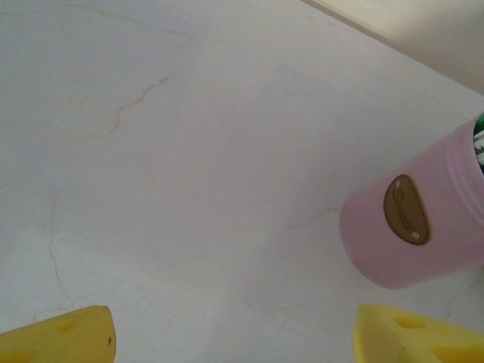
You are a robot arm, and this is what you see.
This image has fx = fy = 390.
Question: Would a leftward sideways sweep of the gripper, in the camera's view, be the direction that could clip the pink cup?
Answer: No.

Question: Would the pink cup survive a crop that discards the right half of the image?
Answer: No.

